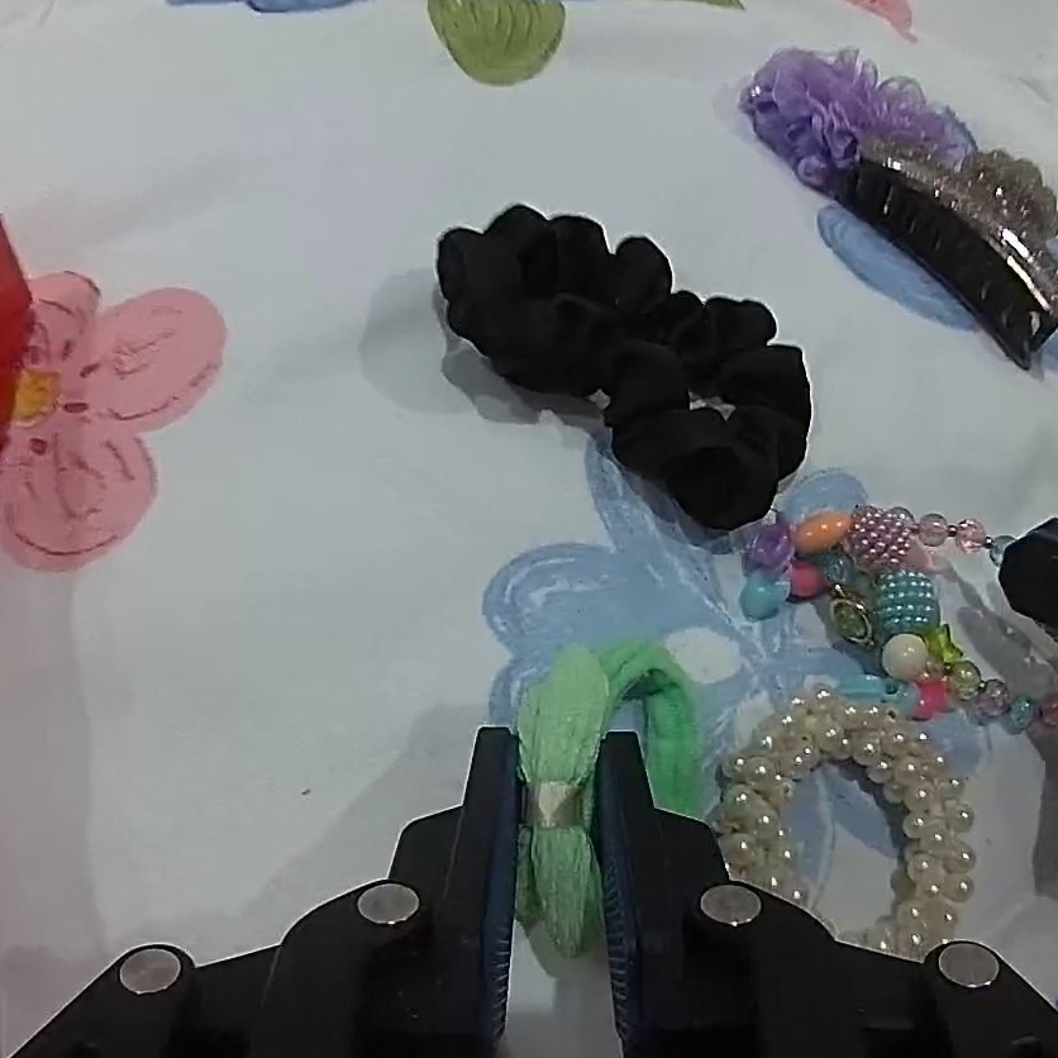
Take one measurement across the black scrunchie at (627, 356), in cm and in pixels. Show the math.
Physical span ≈ 8.6 cm
Edge pixels: (483, 229), (798, 467)
Span in the image = √((798 - 483)² + (467 - 229)²) = 395 px
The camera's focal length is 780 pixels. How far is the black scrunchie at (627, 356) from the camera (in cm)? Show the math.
Distance from the camera = focal length · physical span / span in the image = 780 · 8.6 / 395 = 17.0 cm
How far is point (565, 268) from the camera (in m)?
0.161
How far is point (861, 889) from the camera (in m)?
0.134
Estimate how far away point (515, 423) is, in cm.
16.3
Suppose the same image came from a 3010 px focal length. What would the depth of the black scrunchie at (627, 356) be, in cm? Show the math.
Distance from the camera = focal length · physical span / span in the image = 3010 · 8.6 / 395 = 65.5 cm
